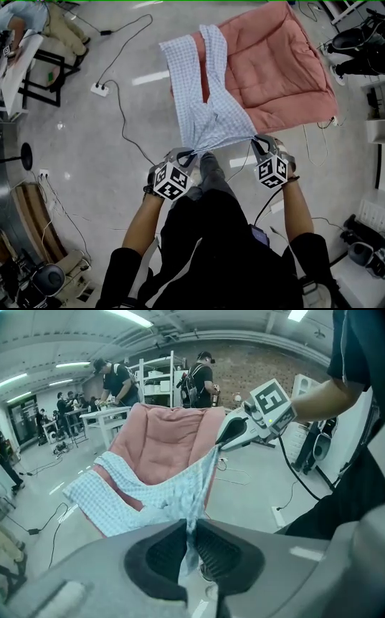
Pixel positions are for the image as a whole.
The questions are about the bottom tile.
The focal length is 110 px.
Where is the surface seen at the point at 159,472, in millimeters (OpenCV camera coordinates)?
(-203, 50, 649)

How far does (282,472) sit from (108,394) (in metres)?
3.376

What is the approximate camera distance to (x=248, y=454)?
1977 millimetres

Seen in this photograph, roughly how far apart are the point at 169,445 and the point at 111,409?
1402 mm

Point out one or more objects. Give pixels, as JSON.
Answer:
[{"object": "cloth", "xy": [188, 534]}]

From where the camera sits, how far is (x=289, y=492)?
1.169 m

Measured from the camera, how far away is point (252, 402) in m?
0.205

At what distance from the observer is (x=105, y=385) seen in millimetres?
1401

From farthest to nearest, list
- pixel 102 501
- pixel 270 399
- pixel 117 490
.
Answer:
1. pixel 117 490
2. pixel 102 501
3. pixel 270 399

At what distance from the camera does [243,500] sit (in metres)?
1.059

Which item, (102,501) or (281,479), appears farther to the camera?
(281,479)

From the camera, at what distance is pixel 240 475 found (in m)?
1.425

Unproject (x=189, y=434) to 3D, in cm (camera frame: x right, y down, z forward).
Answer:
(-2.1, -17.1, 62.6)

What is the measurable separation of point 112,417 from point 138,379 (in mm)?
1663

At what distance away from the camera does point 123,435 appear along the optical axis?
593mm

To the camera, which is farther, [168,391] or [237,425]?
[168,391]

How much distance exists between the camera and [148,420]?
66.0 cm

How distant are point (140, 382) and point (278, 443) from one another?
155.72 inches
